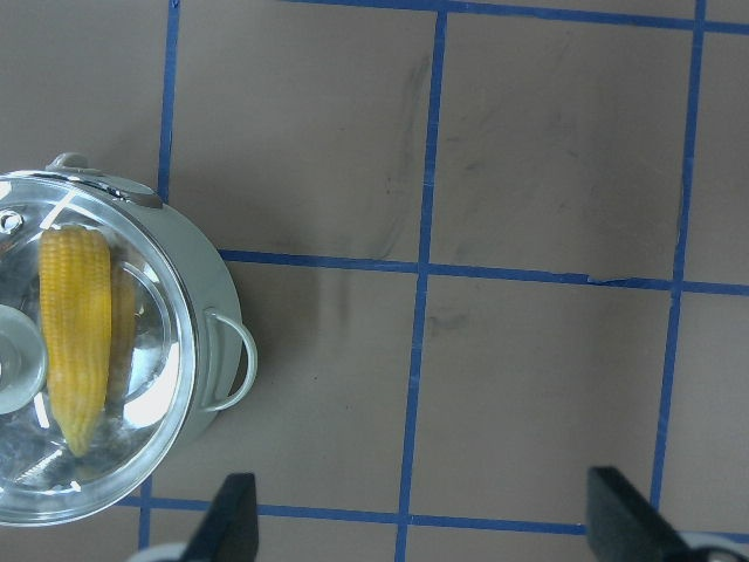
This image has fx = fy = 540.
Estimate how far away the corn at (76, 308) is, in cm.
39.6
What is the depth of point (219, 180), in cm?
49.3
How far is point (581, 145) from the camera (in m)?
0.493
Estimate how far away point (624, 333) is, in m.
0.503
